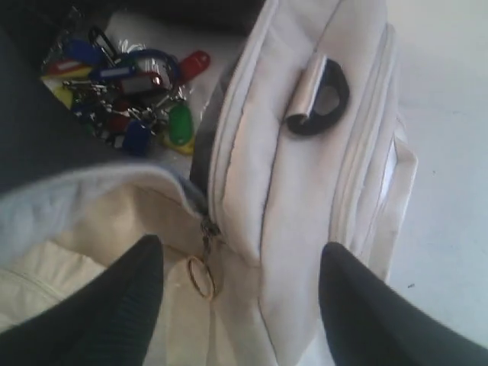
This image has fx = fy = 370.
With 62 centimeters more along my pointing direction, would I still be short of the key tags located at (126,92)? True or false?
false
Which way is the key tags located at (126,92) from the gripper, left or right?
left
